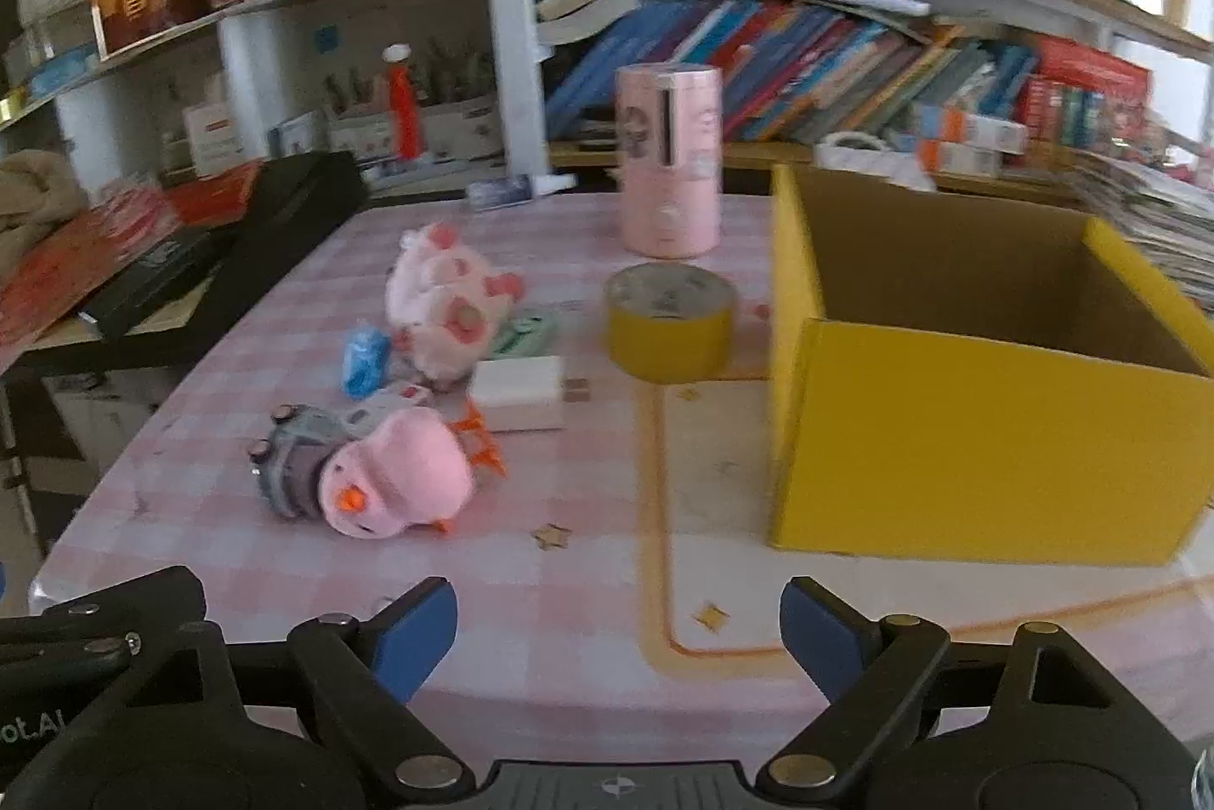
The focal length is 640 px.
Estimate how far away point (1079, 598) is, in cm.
24.0
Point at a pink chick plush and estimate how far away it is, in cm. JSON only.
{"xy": [407, 475], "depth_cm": 27.1}
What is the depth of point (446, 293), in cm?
36.4
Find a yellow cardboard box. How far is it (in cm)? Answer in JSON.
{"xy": [988, 383], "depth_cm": 20.6}
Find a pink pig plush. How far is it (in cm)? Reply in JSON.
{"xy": [450, 302], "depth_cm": 36.3}
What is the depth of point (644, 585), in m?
0.270
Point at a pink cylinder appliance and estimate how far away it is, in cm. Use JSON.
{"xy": [667, 103], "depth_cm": 44.3}
